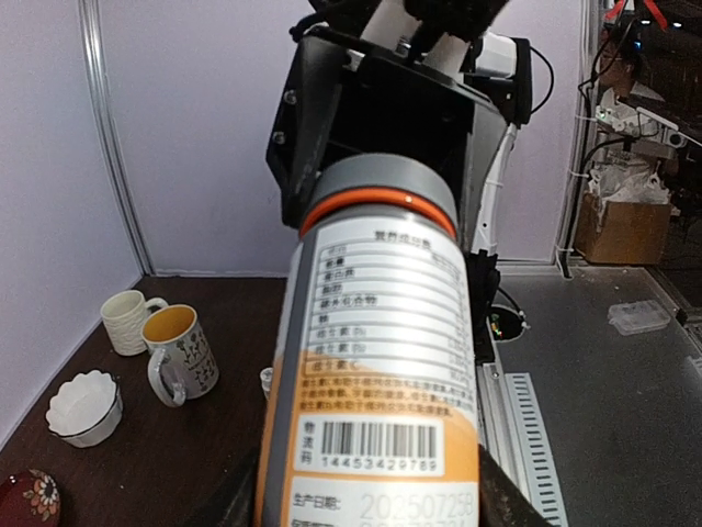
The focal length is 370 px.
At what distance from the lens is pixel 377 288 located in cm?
7.8

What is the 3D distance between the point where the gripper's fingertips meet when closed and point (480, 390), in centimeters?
44.2

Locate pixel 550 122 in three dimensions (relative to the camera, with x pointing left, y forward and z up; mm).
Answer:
(-366, 609, 294)

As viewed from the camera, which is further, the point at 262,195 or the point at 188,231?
the point at 188,231

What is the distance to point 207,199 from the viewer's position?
2.548 ft

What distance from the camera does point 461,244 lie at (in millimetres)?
123

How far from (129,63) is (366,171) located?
0.853 m

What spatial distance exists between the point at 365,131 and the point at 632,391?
1.794ft

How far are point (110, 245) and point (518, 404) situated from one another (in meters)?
0.897

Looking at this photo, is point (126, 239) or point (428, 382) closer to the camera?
point (428, 382)

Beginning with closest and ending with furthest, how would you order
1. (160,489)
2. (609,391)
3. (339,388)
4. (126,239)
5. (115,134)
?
(339,388), (160,489), (609,391), (115,134), (126,239)

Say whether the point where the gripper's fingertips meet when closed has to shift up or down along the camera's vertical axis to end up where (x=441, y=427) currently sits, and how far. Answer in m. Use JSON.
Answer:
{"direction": "up", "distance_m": 0.024}

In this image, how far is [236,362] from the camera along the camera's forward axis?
1.856 feet

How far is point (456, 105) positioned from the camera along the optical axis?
0.153m

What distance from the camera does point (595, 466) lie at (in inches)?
13.89

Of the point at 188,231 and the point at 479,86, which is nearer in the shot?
the point at 479,86

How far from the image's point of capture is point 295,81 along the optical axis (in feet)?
0.427

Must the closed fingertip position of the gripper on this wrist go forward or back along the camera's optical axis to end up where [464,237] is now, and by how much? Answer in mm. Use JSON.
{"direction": "forward", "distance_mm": 30}

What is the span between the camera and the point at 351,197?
0.094 m

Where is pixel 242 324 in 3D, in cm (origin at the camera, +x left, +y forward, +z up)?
(21.5, 65.0, -9.0)

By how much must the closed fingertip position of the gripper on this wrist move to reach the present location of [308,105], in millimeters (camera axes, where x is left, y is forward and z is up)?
(19, 26, 112)

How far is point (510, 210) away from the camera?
716 millimetres

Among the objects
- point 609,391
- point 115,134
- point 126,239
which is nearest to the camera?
point 609,391

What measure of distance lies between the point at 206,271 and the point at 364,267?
0.887 m

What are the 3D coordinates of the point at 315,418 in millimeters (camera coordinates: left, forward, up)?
(8, 65, -27)

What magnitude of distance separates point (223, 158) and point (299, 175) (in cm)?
70.4

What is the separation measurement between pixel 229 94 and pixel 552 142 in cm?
64.7
